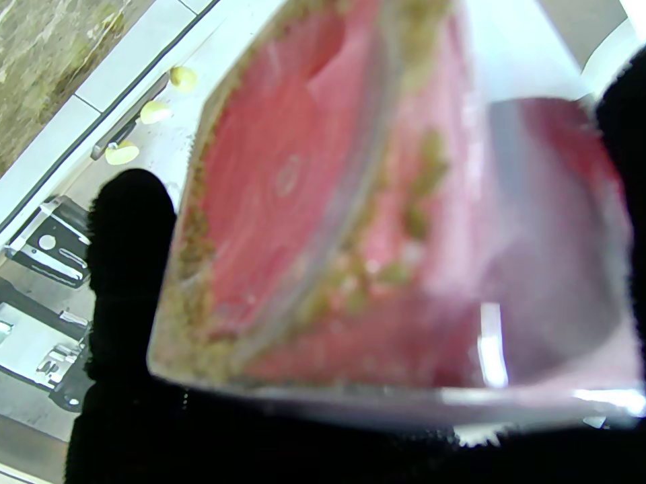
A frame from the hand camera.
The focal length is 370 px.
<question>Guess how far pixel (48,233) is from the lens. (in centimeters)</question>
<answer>53.3 cm.</answer>
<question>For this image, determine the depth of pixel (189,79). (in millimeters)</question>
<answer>613 mm.</answer>
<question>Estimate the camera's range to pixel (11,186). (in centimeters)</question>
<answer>51.4 cm.</answer>
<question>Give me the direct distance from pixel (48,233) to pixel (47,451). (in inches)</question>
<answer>12.3 in.</answer>
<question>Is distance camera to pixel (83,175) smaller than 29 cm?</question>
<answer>No.</answer>
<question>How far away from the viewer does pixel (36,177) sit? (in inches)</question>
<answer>20.8 in.</answer>
